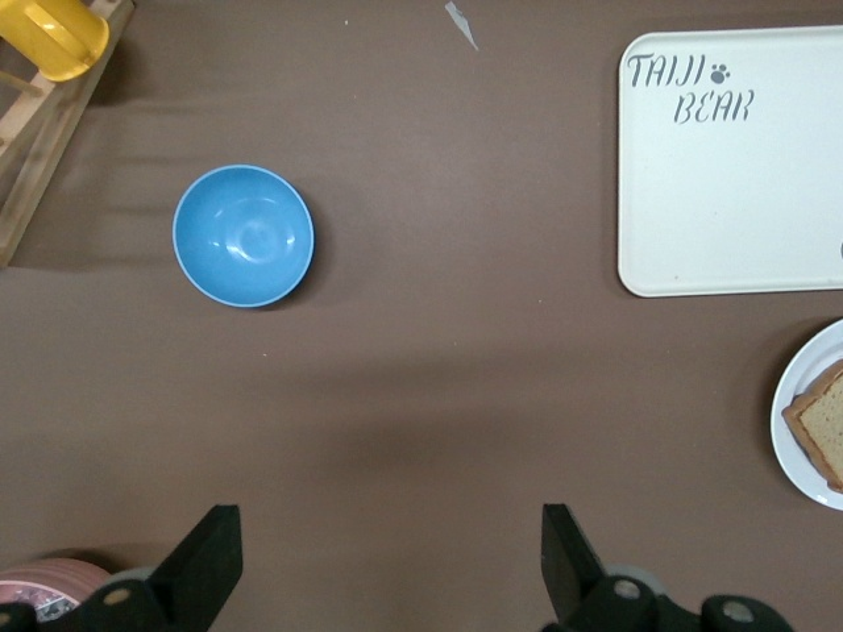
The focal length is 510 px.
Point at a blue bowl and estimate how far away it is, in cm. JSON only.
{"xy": [244, 236], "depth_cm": 52.3}
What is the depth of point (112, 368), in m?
0.548
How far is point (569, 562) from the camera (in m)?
0.117
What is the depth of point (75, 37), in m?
0.438
